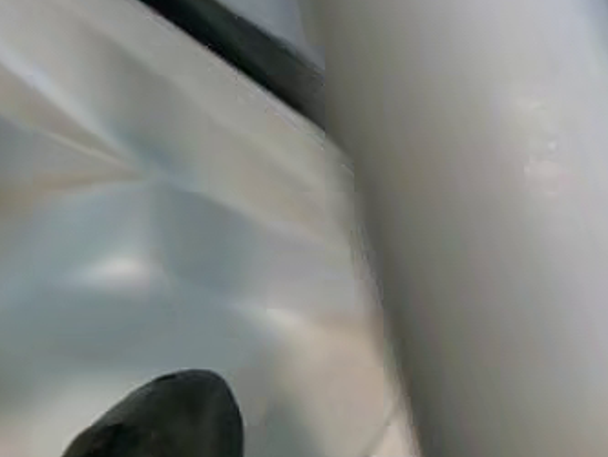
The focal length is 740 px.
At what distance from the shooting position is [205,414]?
0.088 metres

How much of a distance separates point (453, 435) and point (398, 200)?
2.3 cm

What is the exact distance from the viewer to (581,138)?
0.070 meters

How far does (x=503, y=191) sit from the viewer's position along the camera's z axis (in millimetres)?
69

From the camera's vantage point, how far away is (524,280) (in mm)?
66

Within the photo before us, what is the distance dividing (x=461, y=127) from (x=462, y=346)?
21mm

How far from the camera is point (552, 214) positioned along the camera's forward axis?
6.7 cm

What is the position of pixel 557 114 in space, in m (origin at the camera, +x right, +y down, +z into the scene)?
(0.025, -0.011, 0.071)

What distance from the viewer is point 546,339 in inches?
2.52

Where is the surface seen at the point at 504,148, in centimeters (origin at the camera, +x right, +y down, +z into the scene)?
(1.9, -0.8, 7.0)

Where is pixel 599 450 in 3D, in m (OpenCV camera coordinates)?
(0.025, 0.019, 0.060)

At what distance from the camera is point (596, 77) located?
7.5 centimetres

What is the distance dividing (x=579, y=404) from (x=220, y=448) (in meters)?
0.045

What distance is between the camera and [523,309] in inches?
2.58

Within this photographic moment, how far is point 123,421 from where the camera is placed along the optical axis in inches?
3.11

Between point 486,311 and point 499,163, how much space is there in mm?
14

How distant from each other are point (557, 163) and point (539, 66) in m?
0.011
